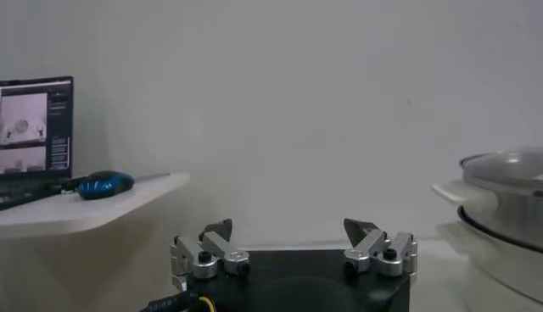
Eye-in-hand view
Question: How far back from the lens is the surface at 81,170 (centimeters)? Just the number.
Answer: 73.7

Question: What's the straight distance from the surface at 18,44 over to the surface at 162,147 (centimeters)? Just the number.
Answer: 47.2

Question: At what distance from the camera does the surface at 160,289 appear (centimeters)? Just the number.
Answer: 74.5

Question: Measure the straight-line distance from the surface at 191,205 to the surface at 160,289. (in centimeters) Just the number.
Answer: 25.2

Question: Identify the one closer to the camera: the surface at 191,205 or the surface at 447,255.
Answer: surface at 447,255

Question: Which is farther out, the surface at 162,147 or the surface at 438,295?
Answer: surface at 162,147

